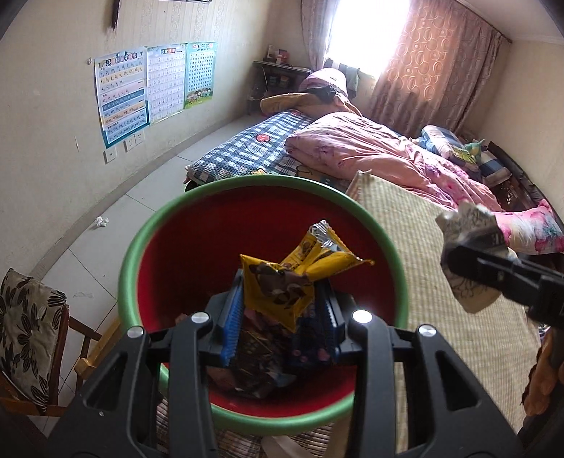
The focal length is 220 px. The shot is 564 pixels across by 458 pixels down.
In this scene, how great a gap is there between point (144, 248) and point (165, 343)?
11.1cm

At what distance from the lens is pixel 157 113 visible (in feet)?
4.136

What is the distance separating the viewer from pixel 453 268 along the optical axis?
0.333ft

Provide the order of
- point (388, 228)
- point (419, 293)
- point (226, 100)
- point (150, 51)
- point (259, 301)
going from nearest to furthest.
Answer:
point (259, 301) < point (419, 293) < point (388, 228) < point (150, 51) < point (226, 100)

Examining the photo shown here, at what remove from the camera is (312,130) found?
3.206 feet

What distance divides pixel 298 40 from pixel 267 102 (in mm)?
1390

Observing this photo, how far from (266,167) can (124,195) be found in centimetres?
108.9

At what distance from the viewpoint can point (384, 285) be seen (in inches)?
7.67

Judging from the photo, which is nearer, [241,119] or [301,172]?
[301,172]

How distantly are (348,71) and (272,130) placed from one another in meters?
1.767

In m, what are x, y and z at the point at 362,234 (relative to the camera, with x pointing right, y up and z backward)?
(0.084, -0.006, -0.223)

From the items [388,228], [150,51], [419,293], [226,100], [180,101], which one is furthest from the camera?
[226,100]

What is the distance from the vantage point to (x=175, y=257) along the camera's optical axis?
0.205 m

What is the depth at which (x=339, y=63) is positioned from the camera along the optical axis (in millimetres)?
2039

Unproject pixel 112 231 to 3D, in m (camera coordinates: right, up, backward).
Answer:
(-1.025, -0.026, -1.067)

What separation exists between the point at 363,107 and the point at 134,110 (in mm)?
2445

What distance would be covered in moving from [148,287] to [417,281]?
11.59 inches

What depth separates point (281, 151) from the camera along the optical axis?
1040 millimetres

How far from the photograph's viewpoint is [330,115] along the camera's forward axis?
1.190 m

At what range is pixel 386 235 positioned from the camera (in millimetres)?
206

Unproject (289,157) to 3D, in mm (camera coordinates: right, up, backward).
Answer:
(36, 334, -1017)

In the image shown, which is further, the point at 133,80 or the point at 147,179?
the point at 147,179

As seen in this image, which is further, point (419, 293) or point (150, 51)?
point (150, 51)
